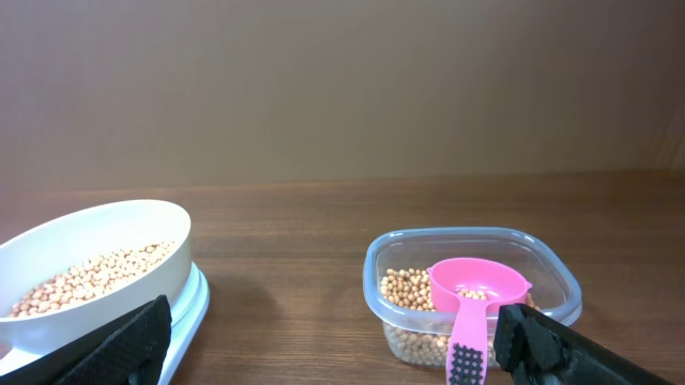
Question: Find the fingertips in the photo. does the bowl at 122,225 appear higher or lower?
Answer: higher

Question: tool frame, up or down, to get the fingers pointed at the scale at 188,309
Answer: down

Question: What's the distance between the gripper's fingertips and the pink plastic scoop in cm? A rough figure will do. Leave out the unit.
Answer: 25

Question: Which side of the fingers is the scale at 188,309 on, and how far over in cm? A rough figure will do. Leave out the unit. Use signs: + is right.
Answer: -14

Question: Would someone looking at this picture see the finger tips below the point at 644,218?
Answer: yes

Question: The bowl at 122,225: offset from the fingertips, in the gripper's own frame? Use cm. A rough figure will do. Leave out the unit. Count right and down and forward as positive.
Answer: (-23, 11, 25)

